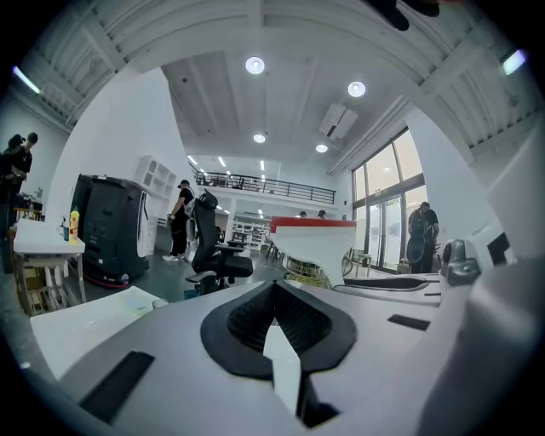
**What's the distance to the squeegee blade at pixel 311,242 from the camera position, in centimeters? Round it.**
about 14 cm

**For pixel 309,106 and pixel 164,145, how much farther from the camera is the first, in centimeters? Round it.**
about 188 cm

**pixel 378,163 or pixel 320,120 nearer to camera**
pixel 378,163

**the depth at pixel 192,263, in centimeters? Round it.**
about 100 cm

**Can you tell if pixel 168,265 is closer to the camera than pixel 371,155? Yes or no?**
yes

